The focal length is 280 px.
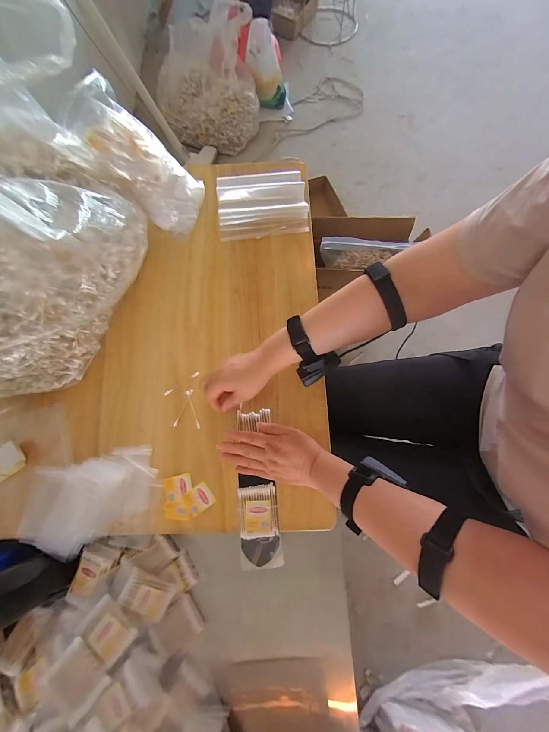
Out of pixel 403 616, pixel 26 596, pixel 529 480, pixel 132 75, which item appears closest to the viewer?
pixel 529 480

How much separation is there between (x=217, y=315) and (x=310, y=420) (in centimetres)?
26.9

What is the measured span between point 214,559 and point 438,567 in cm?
35.4

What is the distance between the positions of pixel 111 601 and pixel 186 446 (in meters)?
0.239

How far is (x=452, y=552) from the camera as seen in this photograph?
0.261 metres

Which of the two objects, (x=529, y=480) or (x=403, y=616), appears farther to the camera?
(x=403, y=616)

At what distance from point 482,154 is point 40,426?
1968mm

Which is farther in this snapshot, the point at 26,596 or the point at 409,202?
the point at 409,202

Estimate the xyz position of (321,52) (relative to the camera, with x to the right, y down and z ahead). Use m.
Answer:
(0.242, -1.617, 1.426)

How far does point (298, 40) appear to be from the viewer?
4.706 feet

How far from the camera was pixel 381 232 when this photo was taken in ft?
2.599

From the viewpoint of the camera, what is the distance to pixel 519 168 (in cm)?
123.8

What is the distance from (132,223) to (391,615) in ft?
3.862

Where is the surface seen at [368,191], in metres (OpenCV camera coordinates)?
(0.419, -0.778, 1.233)

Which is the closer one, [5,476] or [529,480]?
[529,480]

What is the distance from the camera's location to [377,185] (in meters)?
1.239

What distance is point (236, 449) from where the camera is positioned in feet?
1.467

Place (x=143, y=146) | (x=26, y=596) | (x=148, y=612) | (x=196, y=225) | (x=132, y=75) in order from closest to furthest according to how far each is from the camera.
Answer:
(x=26, y=596) → (x=148, y=612) → (x=143, y=146) → (x=196, y=225) → (x=132, y=75)

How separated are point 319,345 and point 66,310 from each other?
0.401 meters

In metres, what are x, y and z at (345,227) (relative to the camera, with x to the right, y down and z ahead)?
(0.201, -0.391, 0.777)

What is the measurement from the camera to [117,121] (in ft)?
1.524

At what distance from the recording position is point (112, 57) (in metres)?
0.926

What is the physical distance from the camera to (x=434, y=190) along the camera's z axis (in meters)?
1.220
